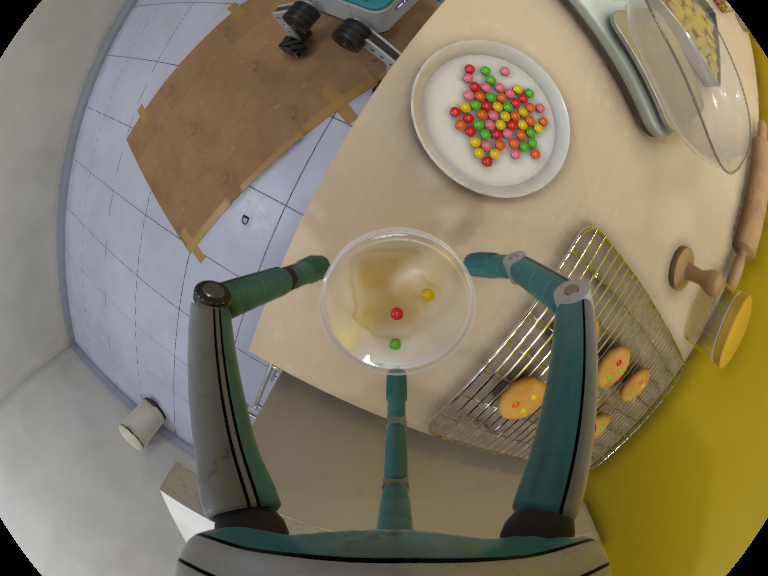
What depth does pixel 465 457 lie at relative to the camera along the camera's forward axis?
12.07 inches

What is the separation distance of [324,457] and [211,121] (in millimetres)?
1199

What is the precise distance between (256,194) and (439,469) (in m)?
1.016

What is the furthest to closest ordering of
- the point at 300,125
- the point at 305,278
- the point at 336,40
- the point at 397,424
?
the point at 300,125, the point at 336,40, the point at 397,424, the point at 305,278

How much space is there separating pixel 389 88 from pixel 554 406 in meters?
0.210

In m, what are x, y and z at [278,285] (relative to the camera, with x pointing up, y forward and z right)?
(0.001, 0.114, -0.047)

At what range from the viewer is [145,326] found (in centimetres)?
115.5

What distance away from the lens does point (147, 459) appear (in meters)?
1.184

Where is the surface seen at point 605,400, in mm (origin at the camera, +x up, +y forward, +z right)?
(-156, 262, 308)

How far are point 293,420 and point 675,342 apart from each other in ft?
1.652

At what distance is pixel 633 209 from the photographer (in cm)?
17.7

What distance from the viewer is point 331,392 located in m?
0.257

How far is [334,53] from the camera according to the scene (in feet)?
2.311

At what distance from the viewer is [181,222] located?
939 mm

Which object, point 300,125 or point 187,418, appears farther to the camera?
point 187,418

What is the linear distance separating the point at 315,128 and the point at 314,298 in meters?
0.845

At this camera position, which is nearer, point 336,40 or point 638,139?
point 638,139

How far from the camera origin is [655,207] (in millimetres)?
173

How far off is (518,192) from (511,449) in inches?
11.42

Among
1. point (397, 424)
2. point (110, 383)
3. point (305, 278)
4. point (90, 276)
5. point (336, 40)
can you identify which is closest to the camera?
point (305, 278)

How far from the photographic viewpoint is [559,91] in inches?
5.37

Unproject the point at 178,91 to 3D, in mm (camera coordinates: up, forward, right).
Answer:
(878, 721, -918)

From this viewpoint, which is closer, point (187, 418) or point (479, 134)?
point (479, 134)
